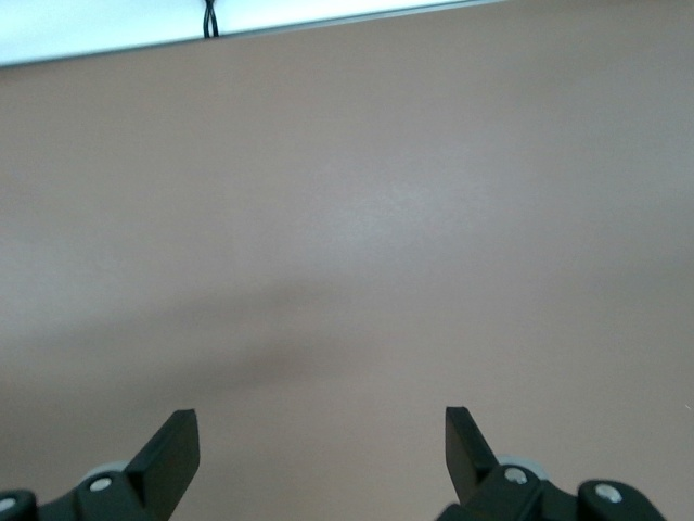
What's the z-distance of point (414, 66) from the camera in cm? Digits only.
54.0
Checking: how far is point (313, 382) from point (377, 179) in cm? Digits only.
27.7
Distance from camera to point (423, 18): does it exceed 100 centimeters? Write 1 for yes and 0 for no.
0
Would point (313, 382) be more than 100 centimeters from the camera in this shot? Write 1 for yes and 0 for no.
0
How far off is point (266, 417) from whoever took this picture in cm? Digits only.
54.8
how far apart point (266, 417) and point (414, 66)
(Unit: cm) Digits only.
49.5
